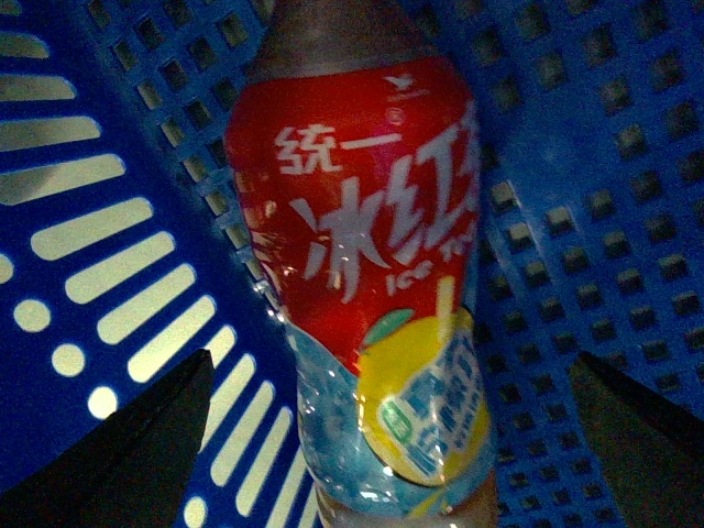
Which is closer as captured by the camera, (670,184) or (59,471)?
(59,471)

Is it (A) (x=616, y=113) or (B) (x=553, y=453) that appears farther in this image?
(B) (x=553, y=453)

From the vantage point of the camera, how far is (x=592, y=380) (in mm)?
93

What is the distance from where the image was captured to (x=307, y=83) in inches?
3.60

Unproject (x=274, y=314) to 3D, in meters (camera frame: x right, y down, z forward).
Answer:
(-0.031, 0.018, 0.174)

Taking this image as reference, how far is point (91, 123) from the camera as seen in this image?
0.145 m

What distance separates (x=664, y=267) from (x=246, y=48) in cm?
15.5

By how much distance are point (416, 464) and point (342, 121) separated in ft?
0.301

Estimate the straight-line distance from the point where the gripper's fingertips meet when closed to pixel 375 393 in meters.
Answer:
0.017

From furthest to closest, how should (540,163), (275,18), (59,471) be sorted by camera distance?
(540,163)
(275,18)
(59,471)

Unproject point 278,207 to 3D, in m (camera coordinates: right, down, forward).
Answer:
(-0.016, -0.014, 0.098)

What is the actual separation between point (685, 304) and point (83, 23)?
223mm

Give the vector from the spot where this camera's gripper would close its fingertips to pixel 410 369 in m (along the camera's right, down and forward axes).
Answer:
(0.007, 0.003, 0.012)

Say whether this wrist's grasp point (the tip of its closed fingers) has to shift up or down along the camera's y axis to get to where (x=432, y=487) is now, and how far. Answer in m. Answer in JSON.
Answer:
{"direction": "down", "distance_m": 0.039}

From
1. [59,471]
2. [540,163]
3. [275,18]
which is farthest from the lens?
[540,163]

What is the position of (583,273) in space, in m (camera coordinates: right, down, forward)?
(0.079, 0.001, 0.149)

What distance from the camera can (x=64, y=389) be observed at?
11.0cm

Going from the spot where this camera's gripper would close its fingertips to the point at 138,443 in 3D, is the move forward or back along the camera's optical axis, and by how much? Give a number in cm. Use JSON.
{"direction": "back", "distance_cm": 3.0}

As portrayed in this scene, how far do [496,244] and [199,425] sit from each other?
4.30 inches

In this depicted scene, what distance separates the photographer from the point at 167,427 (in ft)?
0.261

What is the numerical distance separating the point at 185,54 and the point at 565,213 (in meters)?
0.137

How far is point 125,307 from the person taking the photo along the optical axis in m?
0.132

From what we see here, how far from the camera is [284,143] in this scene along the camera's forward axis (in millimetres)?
92

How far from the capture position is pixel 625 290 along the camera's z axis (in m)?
0.149

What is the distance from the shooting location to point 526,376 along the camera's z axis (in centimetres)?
16.8
